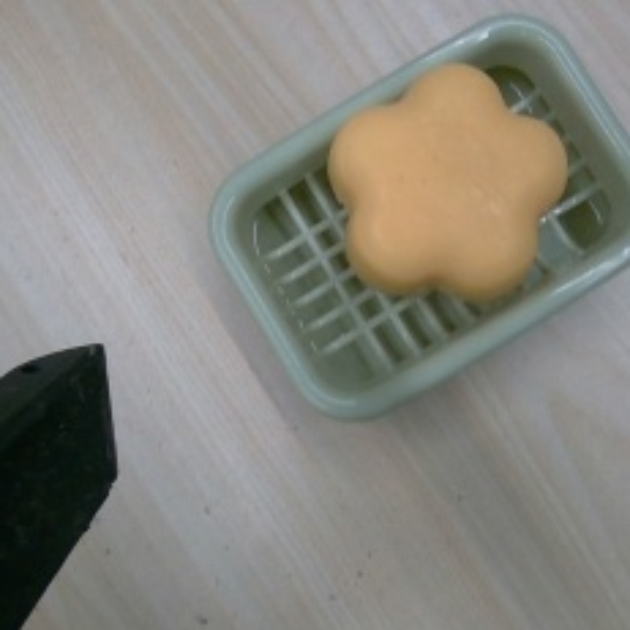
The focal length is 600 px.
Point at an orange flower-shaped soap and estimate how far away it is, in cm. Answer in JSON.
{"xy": [445, 178], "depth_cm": 15.5}
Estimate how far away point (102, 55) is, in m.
0.213
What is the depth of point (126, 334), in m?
0.207
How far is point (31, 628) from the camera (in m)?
0.204
